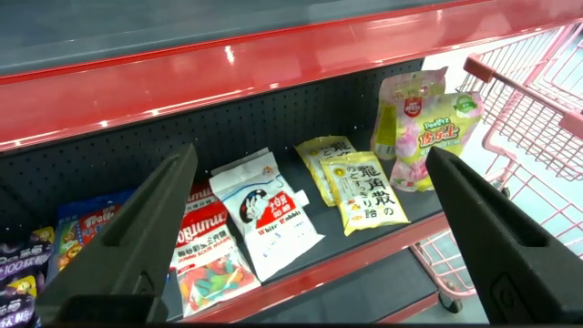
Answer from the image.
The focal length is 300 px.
the camera and point (238, 81) more than 4 inches apart? -> yes
How far from the camera would you say point (348, 259) is? Tell me briefly. -> 21.4 inches or so.
Can you tell how far point (103, 109) is from the camera? Tell me briefly. -> Its depth is about 7.4 inches.
Depth to point (175, 39), please. Tell me briefly. -> Roughly 7.7 inches.
Checking: how far is point (184, 105) from my camera right now? Tell me briefly. -> That's 8.0 inches.
Compute the norm of the vector from point (184, 105) to point (80, 68). Tell me briefly. -> Just about 2.4 inches.
Work out how far point (238, 81) is from point (175, 39). Tell me briefly. -> That's roughly 1.9 inches.
